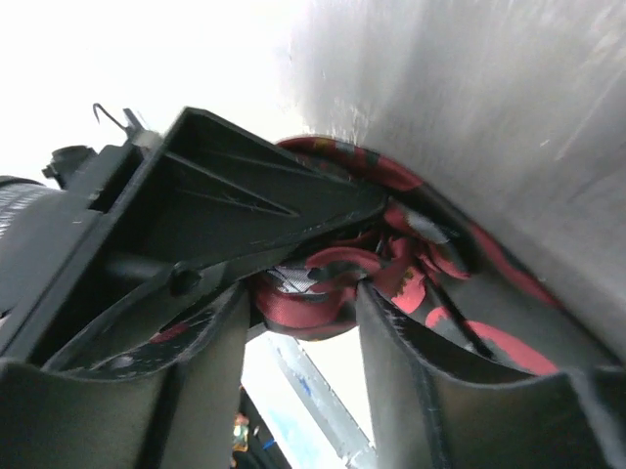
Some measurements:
(1) Compared with the spot at (598, 24), is the spot at (303, 407) closer to the camera? Return JSON.
Solution: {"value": false}
(2) what is distance of the spot at (443, 326) to the camera
Measure in inches. Return JSON.
Solution: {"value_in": 5.9}
(3) For this image, is the camera closer to the spot at (379, 444) or not, when compared with the spot at (34, 446)? Return JSON.
Solution: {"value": false}
